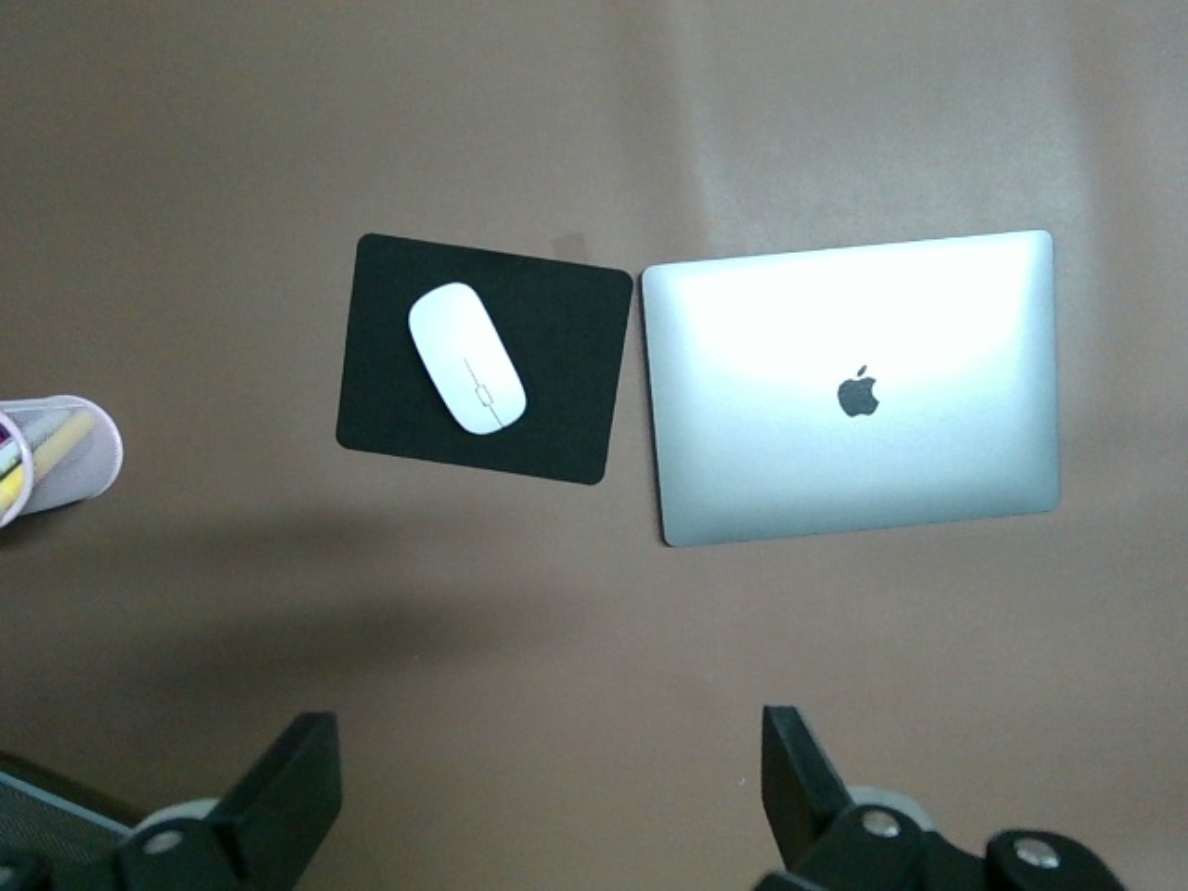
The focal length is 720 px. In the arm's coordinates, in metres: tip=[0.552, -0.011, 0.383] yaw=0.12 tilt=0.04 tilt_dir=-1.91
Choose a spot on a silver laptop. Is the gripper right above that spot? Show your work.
Silver laptop: pixel (851, 388)
Where the gripper would land: (595, 472)
Offset right in the image ~ 0.192 m
Offset up in the image ~ 0.060 m
Image right, in the arm's axes = (cos(yaw), sin(yaw)) = (cos(0.12), sin(0.12)) = (0.993, 0.120)
Image up, in the arm's axes = (-sin(yaw), cos(yaw)) = (-0.120, 0.993)
Move = offset right * image right + offset up * image up = 0.192 * (0.993, 0.120) + 0.060 * (-0.120, 0.993) = (0.183, 0.083) m
Goal = tip + move = (0.552, -0.011) + (0.183, 0.083) = (0.735, 0.072) m
Length of the move = sqrt(0.183**2 + 0.083**2) = 0.201 m
Lined up (within 0.02 m)? 0.201 >= 0.02, so no
